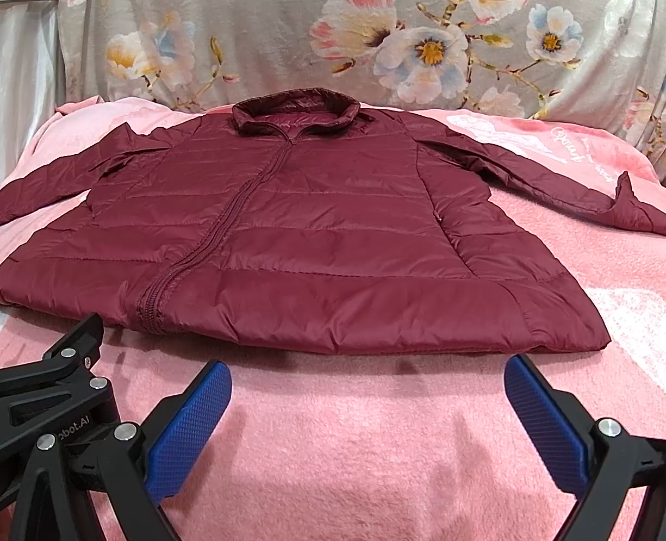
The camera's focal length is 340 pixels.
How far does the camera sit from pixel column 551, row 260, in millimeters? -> 223 mm
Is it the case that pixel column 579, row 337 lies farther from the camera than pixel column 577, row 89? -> no
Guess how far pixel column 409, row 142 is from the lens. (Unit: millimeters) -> 444 mm
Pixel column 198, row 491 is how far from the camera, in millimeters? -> 122 mm
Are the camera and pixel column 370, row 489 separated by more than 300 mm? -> no
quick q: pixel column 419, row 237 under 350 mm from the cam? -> yes
